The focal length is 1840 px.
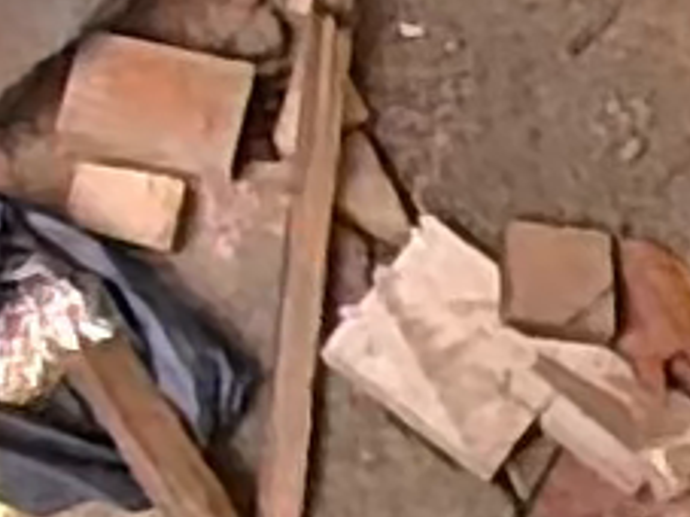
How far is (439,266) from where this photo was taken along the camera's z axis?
99.7 cm

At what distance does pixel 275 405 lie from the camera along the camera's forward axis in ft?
3.223

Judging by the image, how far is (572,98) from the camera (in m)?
1.034

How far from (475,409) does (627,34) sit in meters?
0.231

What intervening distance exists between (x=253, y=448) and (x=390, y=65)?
229 mm

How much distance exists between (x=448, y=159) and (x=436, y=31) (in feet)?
0.240

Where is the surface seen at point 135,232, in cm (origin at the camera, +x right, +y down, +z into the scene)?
(-11.3, -1.4, 98.9)

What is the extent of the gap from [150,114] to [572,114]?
23.8cm

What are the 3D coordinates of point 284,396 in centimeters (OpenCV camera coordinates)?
(-3.2, 7.3, 98.0)

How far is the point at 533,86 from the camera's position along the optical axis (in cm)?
103.4

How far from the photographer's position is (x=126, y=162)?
1.000 meters

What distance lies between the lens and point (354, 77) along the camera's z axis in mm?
1036

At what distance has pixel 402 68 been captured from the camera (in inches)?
40.82

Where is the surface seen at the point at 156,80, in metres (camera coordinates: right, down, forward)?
(-0.100, -0.095, 0.977)

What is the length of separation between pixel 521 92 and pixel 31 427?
0.327m

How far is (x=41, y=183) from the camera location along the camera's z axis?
101.8 cm

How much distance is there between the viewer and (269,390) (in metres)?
0.988

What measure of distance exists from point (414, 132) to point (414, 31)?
57mm
